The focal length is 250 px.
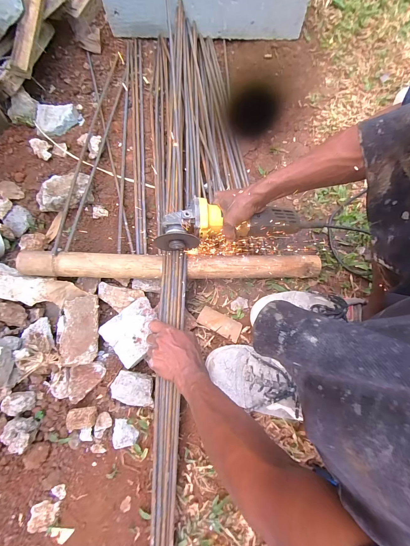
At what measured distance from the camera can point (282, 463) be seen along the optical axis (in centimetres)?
21.3

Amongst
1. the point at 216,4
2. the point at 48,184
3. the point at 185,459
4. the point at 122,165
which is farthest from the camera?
the point at 216,4

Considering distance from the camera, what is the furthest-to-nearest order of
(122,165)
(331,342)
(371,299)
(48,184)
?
(122,165) > (48,184) > (371,299) > (331,342)

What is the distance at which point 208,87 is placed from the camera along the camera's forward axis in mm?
701

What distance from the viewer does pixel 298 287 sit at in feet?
1.77

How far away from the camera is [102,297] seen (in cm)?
52.7

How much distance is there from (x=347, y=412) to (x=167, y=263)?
0.41 metres

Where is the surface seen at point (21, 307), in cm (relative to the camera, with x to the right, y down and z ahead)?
(-35.5, 6.7, 48.0)

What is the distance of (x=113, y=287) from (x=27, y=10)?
72.3 centimetres

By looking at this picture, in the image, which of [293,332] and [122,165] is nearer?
[293,332]

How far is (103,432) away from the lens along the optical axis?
0.46m

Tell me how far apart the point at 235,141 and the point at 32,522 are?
2.930 feet

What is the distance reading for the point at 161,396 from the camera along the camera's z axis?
0.42 m

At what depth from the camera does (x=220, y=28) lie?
29.24 inches

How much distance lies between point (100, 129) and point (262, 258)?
55.0 cm

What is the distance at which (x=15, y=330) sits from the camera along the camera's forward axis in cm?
48.1

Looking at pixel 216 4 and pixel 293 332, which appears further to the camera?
pixel 216 4

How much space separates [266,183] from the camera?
1.327ft

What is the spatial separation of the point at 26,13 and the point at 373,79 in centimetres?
95.1

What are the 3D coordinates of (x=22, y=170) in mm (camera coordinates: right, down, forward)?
(-450, -252, 612)

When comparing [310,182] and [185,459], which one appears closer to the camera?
[310,182]

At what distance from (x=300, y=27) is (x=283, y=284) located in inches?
30.87

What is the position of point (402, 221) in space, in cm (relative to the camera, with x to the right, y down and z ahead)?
(18.7, -4.8, 23.4)
